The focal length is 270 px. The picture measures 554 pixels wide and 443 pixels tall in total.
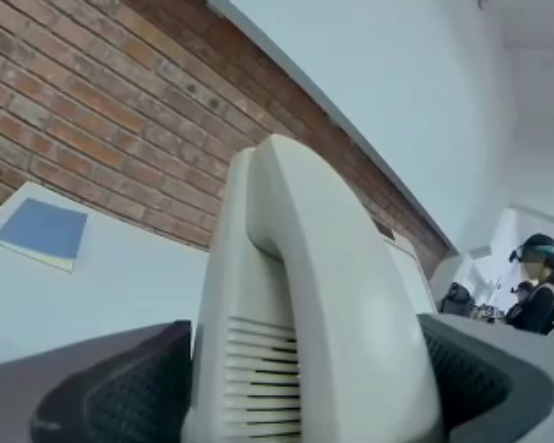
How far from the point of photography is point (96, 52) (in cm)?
56.3

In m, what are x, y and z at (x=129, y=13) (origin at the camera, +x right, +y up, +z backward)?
(-0.420, 0.557, -0.560)

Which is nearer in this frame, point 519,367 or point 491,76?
point 519,367

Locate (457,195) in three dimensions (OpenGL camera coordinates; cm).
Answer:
(136.4, 17.8, -174.7)

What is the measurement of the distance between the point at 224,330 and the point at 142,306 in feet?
2.02

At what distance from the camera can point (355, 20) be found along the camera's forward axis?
2.484ft

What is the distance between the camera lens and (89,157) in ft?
2.18

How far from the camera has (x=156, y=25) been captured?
1.996 ft

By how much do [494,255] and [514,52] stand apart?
6.573ft

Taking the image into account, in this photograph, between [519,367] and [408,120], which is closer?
[519,367]

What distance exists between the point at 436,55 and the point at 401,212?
96.5 cm

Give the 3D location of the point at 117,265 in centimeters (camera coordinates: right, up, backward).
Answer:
(-39.4, -11.4, -61.7)

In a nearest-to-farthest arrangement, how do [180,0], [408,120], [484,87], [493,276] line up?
[180,0]
[408,120]
[484,87]
[493,276]

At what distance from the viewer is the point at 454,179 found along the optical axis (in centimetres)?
161.7

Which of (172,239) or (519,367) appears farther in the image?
(172,239)

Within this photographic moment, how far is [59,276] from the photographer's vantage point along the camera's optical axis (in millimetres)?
451

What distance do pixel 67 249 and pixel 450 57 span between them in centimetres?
179.1

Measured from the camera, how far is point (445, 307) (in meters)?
2.17

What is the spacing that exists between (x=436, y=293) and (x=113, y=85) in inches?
112.33

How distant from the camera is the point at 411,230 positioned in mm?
1787

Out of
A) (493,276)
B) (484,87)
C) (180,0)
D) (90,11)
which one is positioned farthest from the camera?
(493,276)

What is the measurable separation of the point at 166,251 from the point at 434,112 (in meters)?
1.43

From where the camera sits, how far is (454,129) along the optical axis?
1.39 metres
